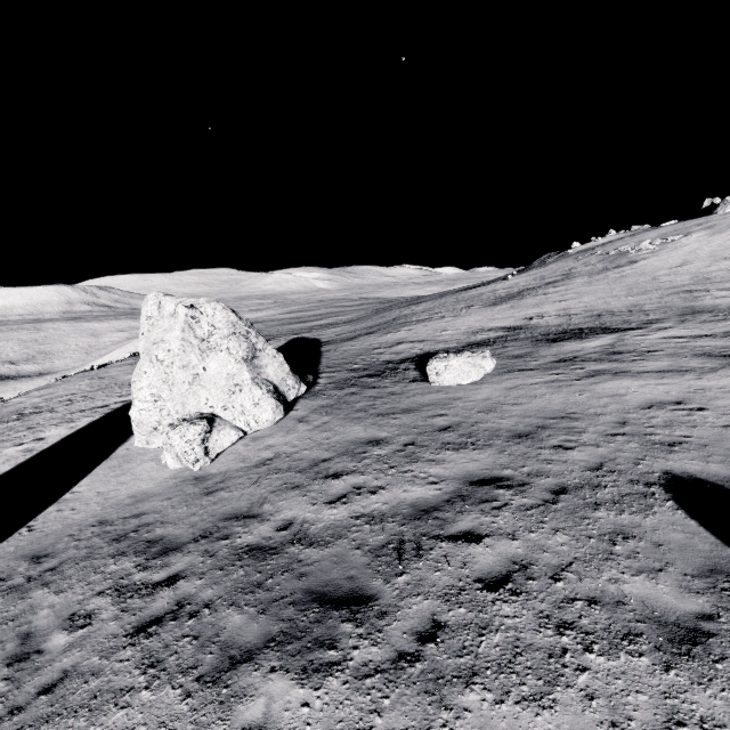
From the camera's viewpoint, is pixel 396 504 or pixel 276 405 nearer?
pixel 396 504

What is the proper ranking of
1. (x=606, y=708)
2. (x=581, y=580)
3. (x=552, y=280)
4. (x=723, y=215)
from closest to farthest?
1. (x=606, y=708)
2. (x=581, y=580)
3. (x=552, y=280)
4. (x=723, y=215)

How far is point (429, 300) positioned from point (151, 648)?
52486mm

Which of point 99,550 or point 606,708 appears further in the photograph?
point 99,550

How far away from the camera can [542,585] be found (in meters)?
5.37

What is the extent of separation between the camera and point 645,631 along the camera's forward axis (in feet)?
14.9

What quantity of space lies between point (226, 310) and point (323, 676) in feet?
42.9

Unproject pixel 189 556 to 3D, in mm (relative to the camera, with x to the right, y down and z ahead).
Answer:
(-3757, 4100, 7832)

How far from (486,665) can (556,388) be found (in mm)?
10495

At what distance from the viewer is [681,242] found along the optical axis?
3972 cm

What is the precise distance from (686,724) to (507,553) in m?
2.59

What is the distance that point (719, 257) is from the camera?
106 feet

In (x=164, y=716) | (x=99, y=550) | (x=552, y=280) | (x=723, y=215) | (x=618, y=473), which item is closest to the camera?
(x=164, y=716)

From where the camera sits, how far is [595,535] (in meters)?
6.16

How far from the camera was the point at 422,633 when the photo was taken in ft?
16.1

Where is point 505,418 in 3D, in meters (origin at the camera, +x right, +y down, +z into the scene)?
(4.36, 1.64, 11.29)

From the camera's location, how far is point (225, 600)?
6238 millimetres

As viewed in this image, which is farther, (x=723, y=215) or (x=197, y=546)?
(x=723, y=215)

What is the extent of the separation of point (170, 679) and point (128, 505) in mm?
7697

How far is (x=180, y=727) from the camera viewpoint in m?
4.43

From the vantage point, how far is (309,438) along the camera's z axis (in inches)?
499

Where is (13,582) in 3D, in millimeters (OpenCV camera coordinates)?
(-8368, 5167, 8680)

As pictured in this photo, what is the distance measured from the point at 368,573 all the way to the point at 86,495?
1176cm
